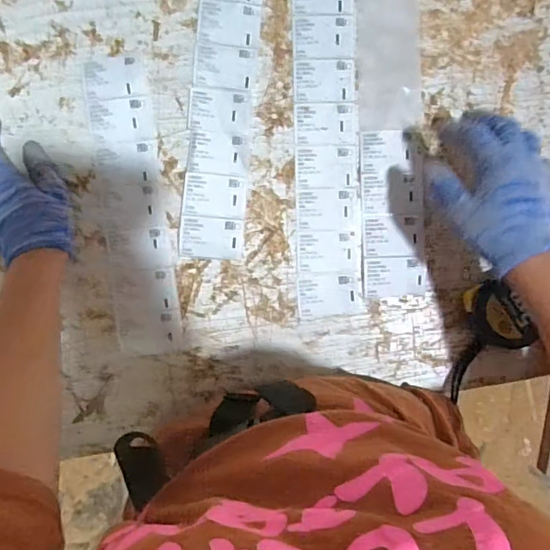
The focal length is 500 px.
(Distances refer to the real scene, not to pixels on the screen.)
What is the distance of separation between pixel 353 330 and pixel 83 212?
0.937ft

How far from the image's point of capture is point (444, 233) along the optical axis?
0.488 meters

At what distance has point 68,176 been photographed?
1.558ft

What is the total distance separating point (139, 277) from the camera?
0.485 metres

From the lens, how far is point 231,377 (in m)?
0.497

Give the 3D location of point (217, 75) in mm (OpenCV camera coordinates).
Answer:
(-55, -191, 470)

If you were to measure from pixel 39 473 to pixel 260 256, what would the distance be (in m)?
0.259

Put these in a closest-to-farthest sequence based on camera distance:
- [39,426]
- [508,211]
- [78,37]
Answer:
[39,426] < [508,211] < [78,37]

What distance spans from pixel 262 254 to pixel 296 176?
0.084 meters

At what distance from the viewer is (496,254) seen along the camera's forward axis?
0.379 meters

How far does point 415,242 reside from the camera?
1.614ft

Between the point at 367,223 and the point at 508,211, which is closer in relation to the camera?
the point at 508,211

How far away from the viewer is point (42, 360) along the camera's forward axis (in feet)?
1.212

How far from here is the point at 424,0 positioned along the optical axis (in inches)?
18.69

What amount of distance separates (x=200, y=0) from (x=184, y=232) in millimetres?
221

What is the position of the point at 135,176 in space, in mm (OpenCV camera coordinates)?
(-133, -95, 476)

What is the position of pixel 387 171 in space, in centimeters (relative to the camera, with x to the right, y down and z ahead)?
(11.0, -10.1, 48.5)

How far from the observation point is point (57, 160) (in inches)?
18.60

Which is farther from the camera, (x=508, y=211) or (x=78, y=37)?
(x=78, y=37)

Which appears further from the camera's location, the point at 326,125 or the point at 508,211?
the point at 326,125

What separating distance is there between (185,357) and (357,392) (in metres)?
0.170

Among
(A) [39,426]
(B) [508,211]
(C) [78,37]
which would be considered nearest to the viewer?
(A) [39,426]

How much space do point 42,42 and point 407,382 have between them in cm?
48.1
